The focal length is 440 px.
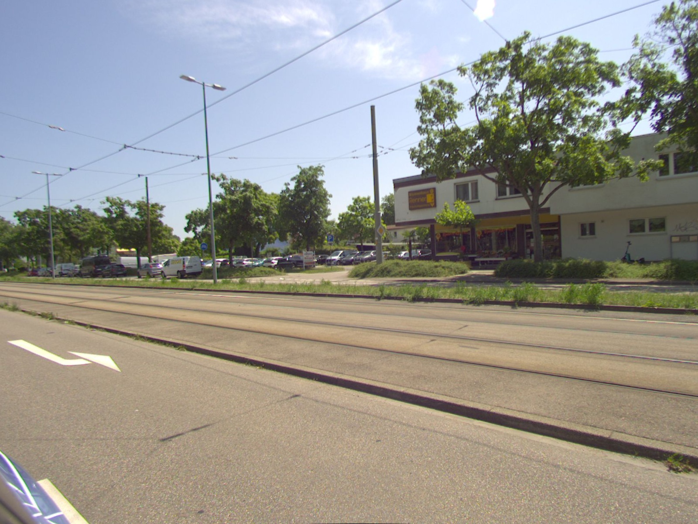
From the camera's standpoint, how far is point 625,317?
27.8 ft

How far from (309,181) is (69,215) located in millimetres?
44671

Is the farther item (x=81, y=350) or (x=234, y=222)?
(x=234, y=222)

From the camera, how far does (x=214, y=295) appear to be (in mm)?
19040

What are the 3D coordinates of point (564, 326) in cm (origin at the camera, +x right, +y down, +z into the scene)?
(398, 116, 789)

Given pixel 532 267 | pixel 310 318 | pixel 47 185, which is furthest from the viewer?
pixel 47 185

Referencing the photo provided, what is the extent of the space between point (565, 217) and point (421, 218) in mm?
10001

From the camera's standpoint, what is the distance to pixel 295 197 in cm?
4107

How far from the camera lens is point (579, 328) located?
7.56m

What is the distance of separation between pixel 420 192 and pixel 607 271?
1654cm

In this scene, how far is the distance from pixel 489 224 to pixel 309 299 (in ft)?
66.6

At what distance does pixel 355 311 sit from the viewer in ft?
37.9

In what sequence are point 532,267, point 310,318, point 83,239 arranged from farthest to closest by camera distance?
point 83,239, point 532,267, point 310,318

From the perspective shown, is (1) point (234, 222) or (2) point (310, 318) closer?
(2) point (310, 318)

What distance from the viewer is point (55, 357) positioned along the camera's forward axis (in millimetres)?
7682

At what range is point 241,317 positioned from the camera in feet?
38.7

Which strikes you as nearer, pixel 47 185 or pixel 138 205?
pixel 47 185

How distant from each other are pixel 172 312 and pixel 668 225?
84.8 feet

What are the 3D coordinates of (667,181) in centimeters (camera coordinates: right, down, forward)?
(1674, -410, 2231)

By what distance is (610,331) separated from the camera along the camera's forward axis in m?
7.28

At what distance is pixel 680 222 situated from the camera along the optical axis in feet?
77.3

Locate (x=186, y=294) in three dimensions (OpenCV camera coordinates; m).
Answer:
(-7.58, 1.49, 20.70)

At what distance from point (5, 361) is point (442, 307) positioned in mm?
9022
